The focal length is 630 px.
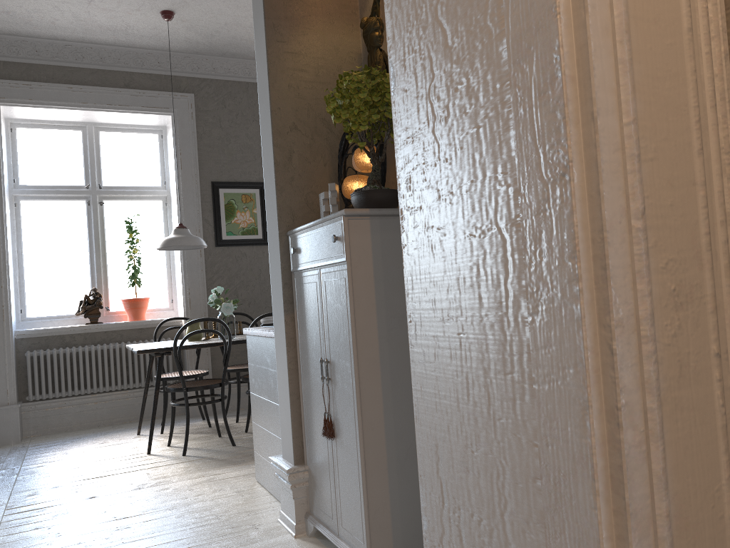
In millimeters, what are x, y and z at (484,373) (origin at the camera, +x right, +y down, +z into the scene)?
(112, 121, 770)

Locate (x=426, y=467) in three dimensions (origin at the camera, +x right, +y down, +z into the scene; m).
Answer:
(0.05, 0.28, 0.91)

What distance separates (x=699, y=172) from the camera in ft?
2.17

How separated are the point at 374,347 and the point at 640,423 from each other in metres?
1.60

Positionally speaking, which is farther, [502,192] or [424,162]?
[424,162]

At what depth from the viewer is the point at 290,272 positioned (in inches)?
108

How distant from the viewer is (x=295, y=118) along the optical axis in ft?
9.14

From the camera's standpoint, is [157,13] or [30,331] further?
[30,331]

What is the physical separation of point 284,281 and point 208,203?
11.5 feet

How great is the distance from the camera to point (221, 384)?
4455mm

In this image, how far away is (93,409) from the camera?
18.3 feet

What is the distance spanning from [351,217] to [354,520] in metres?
1.07

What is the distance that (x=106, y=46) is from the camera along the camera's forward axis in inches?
214

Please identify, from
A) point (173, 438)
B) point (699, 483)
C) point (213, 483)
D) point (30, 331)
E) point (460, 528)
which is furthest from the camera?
point (30, 331)

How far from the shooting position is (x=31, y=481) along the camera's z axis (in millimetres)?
3862

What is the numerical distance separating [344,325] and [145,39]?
14.2ft

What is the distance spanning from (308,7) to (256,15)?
0.77 ft

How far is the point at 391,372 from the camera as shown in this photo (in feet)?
7.24

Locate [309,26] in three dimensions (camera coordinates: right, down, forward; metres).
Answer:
(-0.37, -1.11, 2.84)

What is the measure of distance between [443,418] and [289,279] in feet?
6.39

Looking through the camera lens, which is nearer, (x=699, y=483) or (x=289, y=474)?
(x=699, y=483)

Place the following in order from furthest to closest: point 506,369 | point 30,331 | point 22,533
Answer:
point 30,331 → point 22,533 → point 506,369

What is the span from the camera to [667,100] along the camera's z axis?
65cm
